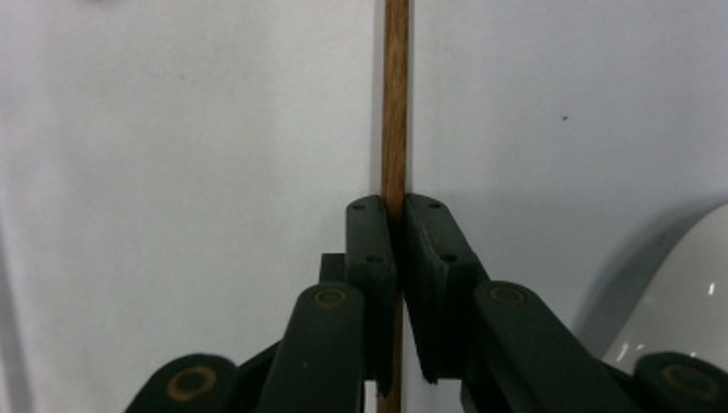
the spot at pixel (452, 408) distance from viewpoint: 117 mm
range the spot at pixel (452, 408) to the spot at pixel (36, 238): 127 mm
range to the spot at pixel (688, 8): 97 mm
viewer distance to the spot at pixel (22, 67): 110 mm
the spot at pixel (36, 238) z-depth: 118 mm
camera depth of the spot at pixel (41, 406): 128 mm
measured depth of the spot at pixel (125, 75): 109 mm
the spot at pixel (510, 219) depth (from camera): 108 mm
